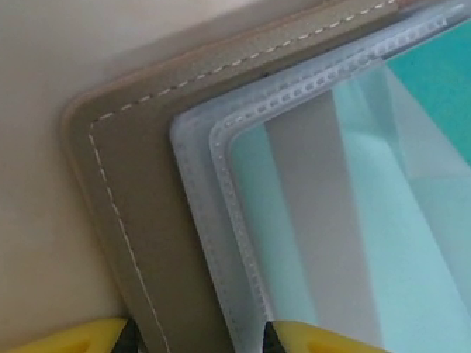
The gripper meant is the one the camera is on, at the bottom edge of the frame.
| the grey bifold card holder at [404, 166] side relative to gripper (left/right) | right |
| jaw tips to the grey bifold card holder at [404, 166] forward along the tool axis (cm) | 1.7 |
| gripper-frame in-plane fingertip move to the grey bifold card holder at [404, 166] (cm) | right 3.6, up 2.5 |
